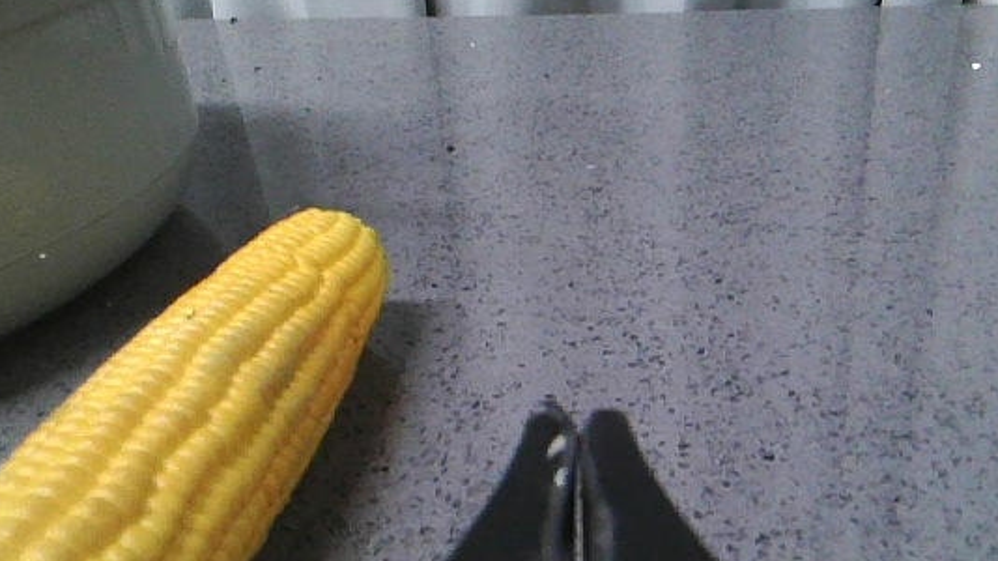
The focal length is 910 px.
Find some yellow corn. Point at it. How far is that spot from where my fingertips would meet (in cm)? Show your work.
Where the fingertips would meet: at (580, 475), depth ≈ 11.7 cm
Yellow corn: at (116, 532), depth ≈ 15.3 cm
Forward = object depth − fingertip depth = 15.3 − 11.7 = 3.6 cm
Right of the fingertips ≈ -7.7 cm
Down from the fingertips ≈ 1.9 cm
Total distance = √(forward² + right² + down²) = √(3.6² + (-7.7)² + 1.9²) = 8.7 cm
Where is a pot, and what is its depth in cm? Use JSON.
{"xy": [85, 120], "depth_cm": 26.4}
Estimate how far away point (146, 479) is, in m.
0.162
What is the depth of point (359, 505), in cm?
21.6
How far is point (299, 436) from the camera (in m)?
0.200
